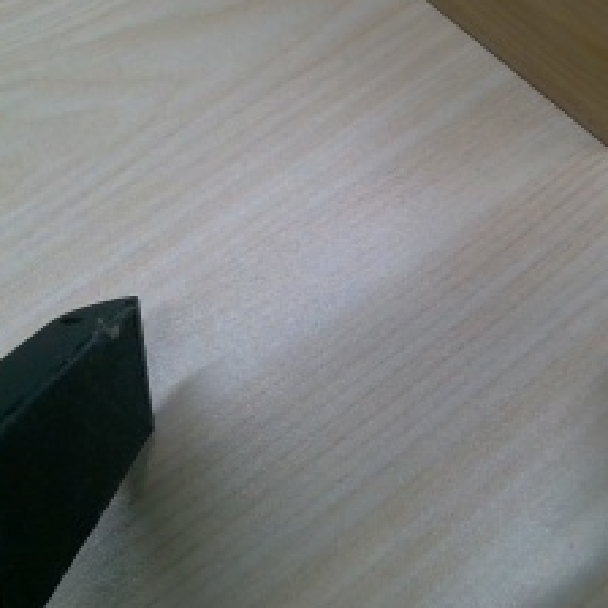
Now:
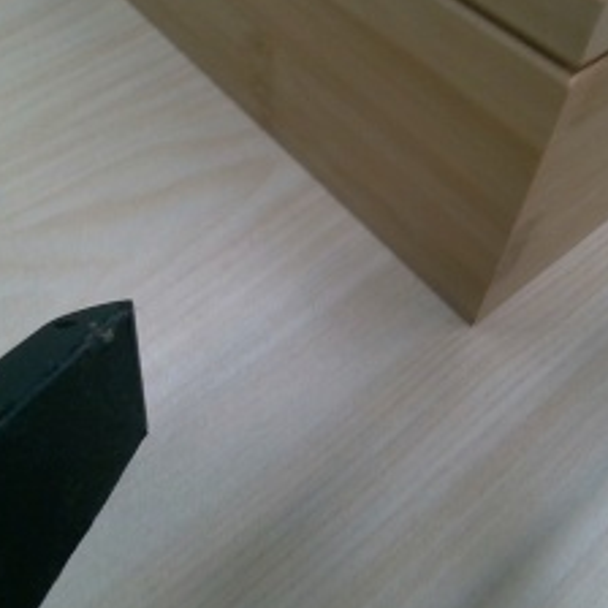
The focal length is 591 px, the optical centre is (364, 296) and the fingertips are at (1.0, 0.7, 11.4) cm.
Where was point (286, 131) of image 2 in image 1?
out of view
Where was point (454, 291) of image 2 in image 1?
[593, 115]
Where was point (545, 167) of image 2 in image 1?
out of view
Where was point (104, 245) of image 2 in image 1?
[174, 61]
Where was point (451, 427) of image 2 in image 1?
[595, 260]
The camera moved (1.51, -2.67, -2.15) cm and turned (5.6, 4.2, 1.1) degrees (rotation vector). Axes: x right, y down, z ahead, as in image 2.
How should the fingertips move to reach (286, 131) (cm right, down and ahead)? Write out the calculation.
Match in image 1: out of view, so can't triangulate
Depth by eye ≈ 17.3 cm
Right of the camera = (x − centre x) × depth / focal length = (286 − 364) × 17.3 / 591 = -2.3 cm
Down from the camera = (y − centre y) × depth / focal length = (131 − 296) × 17.3 / 591 = -4.8 cm
From the fingertips = (right, down, depth) − fingertips = (-2.3, -4.8, 17.3) − (1.0, 0.7, 11.4) = (-3.3, -5.5, 5.9) cm
If I closed now, would that point be between the fingertips? no
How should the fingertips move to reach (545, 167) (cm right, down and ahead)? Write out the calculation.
Match in image 1: out of view, so can't triangulate
Depth by eye ≈ 10.7 cm
Right of the camera = (x − centre x) × depth / focal length = (545 − 364) × 10.7 / 591 = 3.3 cm
Down from the camera = (y − centre y) × depth / focal length = (167 − 296) × 10.7 / 591 = -2.3 cm
From the fingertips = (right, down, depth) − fingertips = (3.3, -2.3, 10.7) − (1.0, 0.7, 11.4) = (2.3, -3.0, -0.7) cm
If I closed now, would that point be between the fingertips? no
